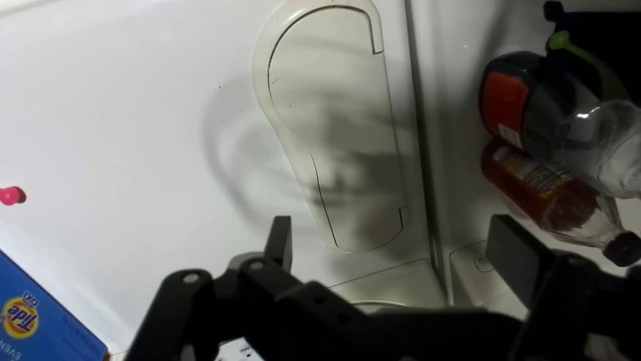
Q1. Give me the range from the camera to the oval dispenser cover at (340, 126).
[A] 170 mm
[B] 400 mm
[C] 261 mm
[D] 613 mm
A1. B

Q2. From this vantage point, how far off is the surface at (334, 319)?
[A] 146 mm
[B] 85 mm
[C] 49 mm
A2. B

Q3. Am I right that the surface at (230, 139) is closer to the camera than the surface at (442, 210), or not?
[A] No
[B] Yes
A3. B

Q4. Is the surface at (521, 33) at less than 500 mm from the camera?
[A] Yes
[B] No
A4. A

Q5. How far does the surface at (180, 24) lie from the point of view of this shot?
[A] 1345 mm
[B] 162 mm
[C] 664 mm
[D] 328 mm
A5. D

